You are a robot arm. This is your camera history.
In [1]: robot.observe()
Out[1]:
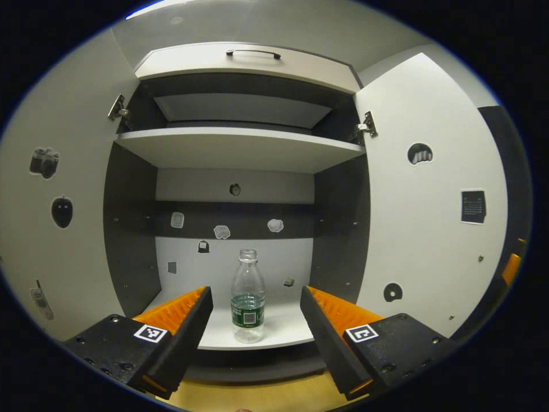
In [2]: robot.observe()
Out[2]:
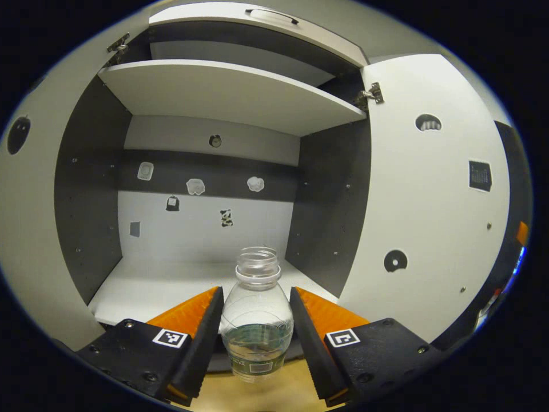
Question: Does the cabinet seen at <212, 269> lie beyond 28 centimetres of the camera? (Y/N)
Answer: Y.

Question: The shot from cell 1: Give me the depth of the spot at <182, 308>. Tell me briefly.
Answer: About 9.6 centimetres from the camera.

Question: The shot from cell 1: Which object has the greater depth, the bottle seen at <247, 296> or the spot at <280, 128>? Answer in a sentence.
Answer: It's the spot at <280, 128>.

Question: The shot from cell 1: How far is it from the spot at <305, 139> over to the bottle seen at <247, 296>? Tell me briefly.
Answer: Somewhere around 31.7 centimetres.

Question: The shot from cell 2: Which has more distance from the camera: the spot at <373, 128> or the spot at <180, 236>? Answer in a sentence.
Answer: The spot at <180, 236> lies farther out.

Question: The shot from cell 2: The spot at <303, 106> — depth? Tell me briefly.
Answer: About 30.8 centimetres.

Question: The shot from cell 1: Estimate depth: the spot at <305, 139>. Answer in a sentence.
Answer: It's 30.0 centimetres away.

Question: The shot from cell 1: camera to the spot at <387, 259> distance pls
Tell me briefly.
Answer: Roughly 24.7 centimetres.

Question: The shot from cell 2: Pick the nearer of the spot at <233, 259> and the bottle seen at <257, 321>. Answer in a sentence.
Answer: The bottle seen at <257, 321> sits closer.

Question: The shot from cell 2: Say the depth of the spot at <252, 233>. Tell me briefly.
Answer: Roughly 48.8 centimetres.

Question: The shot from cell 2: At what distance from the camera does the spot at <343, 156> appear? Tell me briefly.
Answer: Roughly 36.1 centimetres from the viewpoint.

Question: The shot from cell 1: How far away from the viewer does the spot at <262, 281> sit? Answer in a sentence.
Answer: I'd estimate 28.2 centimetres.

